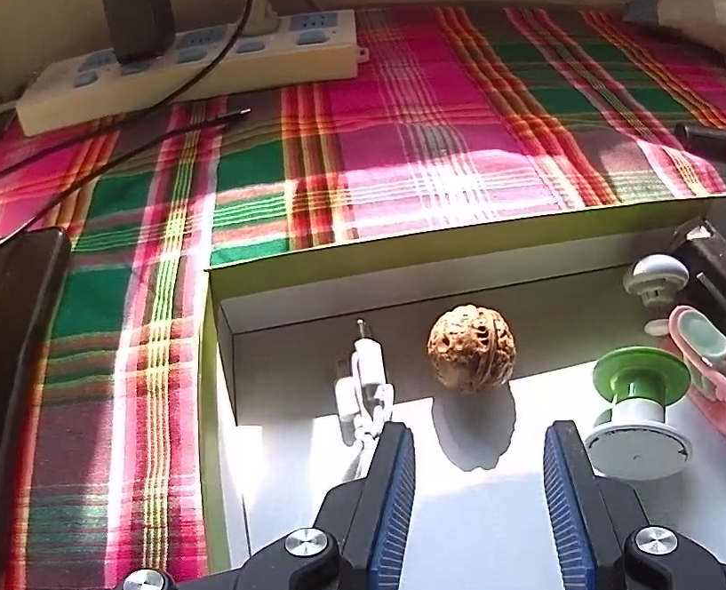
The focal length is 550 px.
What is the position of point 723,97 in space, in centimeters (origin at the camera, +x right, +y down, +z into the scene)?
(27.1, -15.7, 33.6)

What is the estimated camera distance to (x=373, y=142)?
287 mm

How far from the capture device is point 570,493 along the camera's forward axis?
8.7 centimetres

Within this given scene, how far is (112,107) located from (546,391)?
0.332 m

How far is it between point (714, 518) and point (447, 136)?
9.05 inches

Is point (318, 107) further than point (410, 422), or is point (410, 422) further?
point (318, 107)

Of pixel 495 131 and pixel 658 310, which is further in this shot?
pixel 495 131

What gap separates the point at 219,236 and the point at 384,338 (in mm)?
98

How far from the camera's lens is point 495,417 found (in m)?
0.175

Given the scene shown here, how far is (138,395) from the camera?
0.194m

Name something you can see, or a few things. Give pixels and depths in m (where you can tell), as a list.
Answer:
- small white knob (658, 281): 0.184 m
- walnut (472, 349): 0.167 m
- green-and-white spool (639, 410): 0.142 m
- power strip (186, 67): 0.330 m
- white cable adapter (365, 383)
- pink clip (715, 378): 0.154 m

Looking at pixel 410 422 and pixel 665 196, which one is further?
pixel 665 196

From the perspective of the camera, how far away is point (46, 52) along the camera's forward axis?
1.355 feet

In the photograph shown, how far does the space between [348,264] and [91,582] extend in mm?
142

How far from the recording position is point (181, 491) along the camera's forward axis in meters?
0.167

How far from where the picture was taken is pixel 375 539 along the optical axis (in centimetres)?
8.2

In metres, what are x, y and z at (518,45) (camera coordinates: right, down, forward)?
(0.114, -0.196, 0.383)

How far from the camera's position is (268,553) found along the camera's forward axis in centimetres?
7.9
